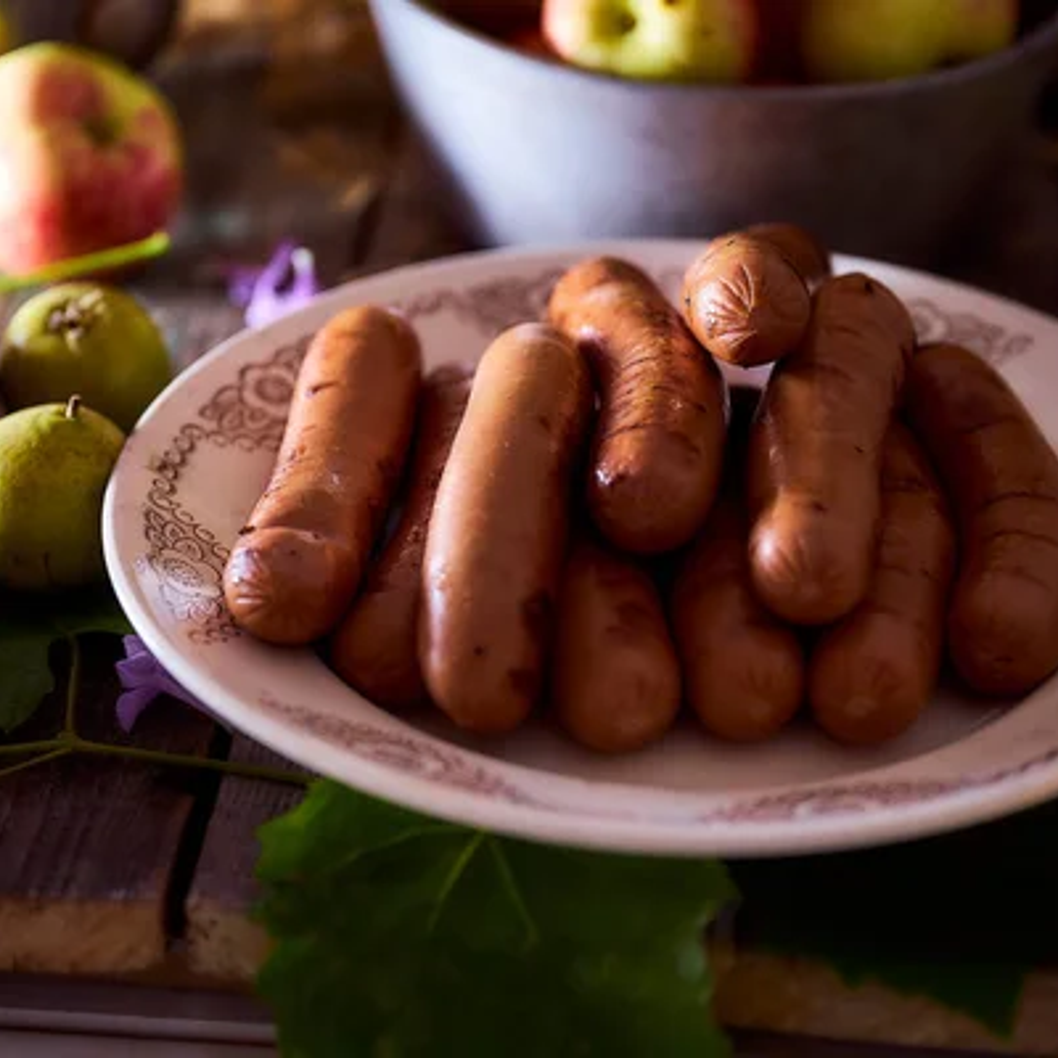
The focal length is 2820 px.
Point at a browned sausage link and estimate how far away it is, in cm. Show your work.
Pixel: (503, 530)
Edges: (466, 726), (535, 324)
Apparent size = √((535 − 466)² + (726 − 324)²) = 408 px
Real size ≈ 10.7 cm
Depth = focal length × real size / apparent size = 2820 × 10.7 / 408 = 74.0 cm
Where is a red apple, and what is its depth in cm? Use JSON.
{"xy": [59, 157], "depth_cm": 100.0}
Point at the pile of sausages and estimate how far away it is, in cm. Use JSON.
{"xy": [670, 511], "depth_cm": 74.7}
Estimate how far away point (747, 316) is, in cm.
76.1
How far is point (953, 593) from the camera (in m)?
0.758
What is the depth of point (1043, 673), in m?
0.749
